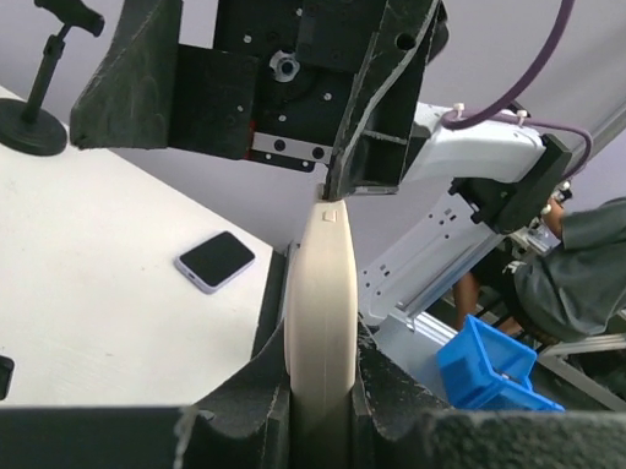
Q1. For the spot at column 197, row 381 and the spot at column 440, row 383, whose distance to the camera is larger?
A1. The spot at column 440, row 383, I'd say.

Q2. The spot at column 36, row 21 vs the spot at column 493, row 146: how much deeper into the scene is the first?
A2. Something like 0.319 m.

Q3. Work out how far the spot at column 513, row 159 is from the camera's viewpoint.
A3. I'd say 0.483 m.

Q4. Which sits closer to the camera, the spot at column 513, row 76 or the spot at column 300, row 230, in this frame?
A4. It looks like the spot at column 513, row 76 is nearer.

